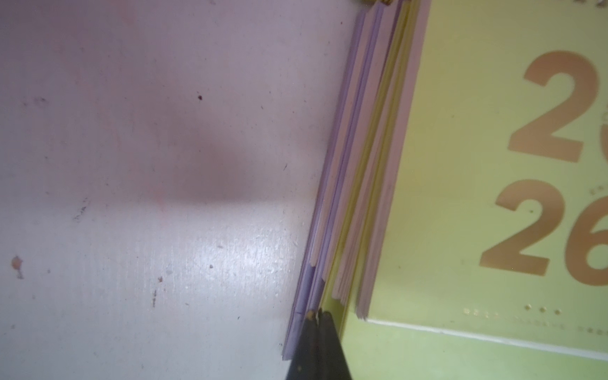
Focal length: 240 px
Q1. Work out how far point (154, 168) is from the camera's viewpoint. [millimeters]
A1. 116

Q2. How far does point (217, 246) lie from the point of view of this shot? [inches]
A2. 5.3

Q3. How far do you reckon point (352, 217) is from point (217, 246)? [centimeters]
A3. 7.6

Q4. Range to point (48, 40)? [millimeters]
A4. 95

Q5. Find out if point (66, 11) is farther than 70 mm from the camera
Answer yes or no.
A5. Yes

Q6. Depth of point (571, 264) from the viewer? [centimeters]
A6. 9.6

